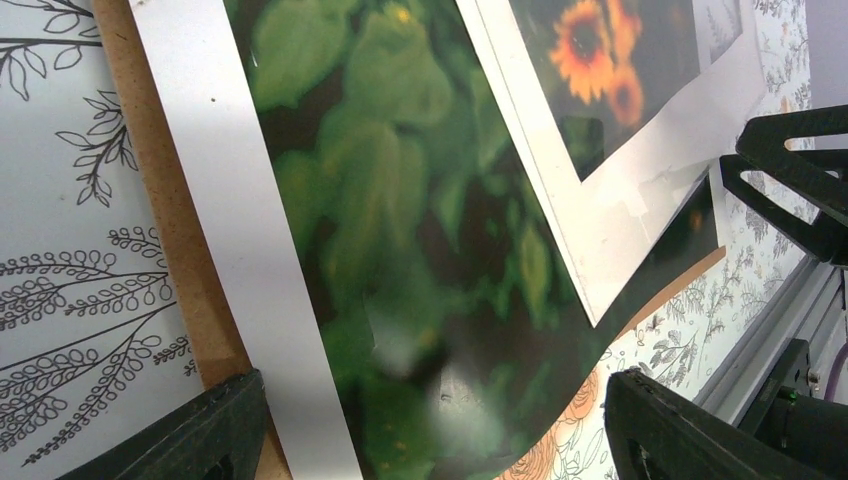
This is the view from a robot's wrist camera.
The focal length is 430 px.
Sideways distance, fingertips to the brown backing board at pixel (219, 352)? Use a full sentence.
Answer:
With respect to the gripper tips, the lateral displacement of the brown backing board at pixel (219, 352) is 47 mm to the left.
